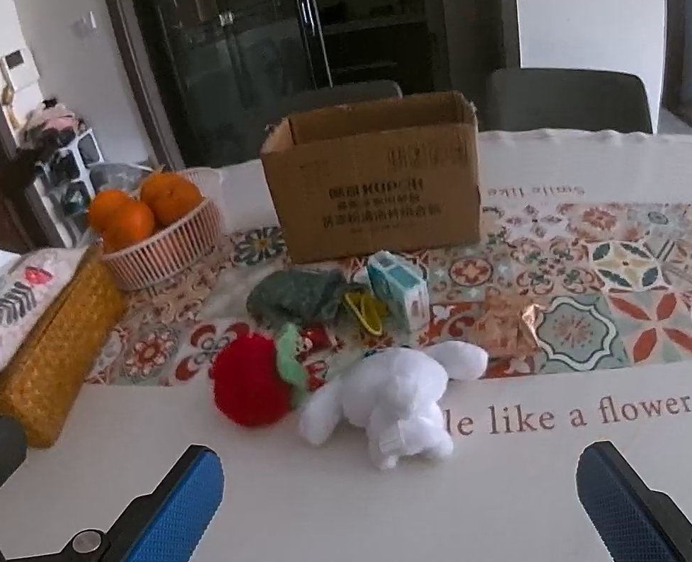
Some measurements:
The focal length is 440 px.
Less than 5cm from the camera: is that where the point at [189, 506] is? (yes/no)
No.
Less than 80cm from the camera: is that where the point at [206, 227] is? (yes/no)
Yes.
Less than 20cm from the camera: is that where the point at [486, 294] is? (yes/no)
No.
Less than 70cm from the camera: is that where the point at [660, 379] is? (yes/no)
Yes.
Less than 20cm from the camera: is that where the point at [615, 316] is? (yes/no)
No.
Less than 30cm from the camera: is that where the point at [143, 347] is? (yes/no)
No.
